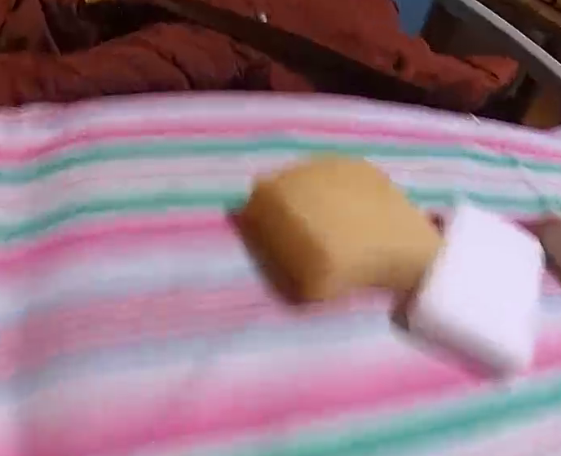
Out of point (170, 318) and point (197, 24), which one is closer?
point (170, 318)

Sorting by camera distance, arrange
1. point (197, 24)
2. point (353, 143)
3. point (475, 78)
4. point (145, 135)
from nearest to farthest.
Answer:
1. point (145, 135)
2. point (353, 143)
3. point (197, 24)
4. point (475, 78)

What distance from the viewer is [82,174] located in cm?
24.6

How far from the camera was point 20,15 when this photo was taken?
0.400 m

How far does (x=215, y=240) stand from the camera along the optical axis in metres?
0.223

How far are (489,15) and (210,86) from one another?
62.0 cm

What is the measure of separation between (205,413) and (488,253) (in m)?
0.155

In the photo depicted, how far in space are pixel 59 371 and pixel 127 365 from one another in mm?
26

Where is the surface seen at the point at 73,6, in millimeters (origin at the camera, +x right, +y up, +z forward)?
(-193, 217, 410)

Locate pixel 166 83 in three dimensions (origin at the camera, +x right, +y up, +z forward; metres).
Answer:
(-0.095, 0.124, 0.403)

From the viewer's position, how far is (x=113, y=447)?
14.6 cm

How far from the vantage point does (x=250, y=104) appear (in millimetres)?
323

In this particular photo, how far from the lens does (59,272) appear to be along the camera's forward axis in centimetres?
19.8

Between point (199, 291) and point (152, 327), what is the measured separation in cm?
2.6

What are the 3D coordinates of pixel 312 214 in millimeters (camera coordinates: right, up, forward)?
(13, 6, 200)

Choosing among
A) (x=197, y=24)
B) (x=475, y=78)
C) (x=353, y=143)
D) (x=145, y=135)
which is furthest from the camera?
(x=475, y=78)

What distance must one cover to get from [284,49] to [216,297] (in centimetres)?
29.7

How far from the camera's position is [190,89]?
0.418m

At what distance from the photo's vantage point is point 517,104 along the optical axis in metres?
0.944

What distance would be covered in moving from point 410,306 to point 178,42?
0.314 meters

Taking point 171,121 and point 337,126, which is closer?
point 171,121

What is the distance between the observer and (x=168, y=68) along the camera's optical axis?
40.1cm

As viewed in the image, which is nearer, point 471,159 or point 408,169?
point 408,169
